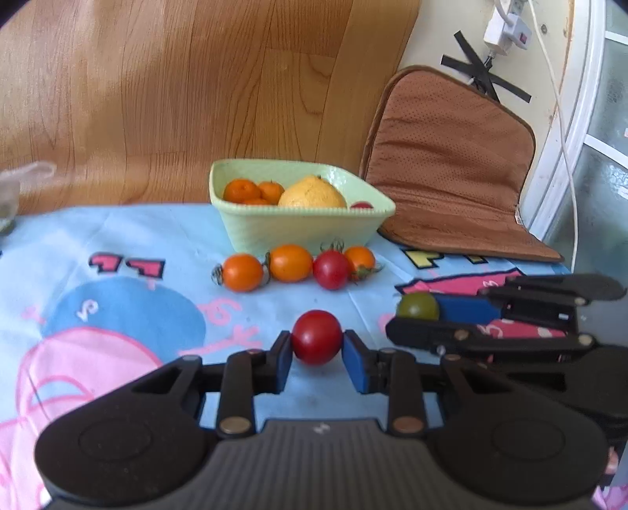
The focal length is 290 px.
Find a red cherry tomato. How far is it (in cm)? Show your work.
Pixel: (317, 332)
Opposite edges: (315, 365), (318, 309)
Span in pixels = √((318 − 315)² + (365 − 309)²) = 56 px
Actual span ≈ 2.9 cm
Distance = focal length × actual span ÷ span in pixels = 290 × 2.9 ÷ 56 = 15.0 cm
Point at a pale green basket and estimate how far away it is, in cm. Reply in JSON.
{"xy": [256, 229], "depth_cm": 22.5}
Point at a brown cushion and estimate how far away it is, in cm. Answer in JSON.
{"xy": [446, 151], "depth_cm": 39.7}
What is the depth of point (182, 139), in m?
0.317
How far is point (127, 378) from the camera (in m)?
0.130
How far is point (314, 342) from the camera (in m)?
0.140
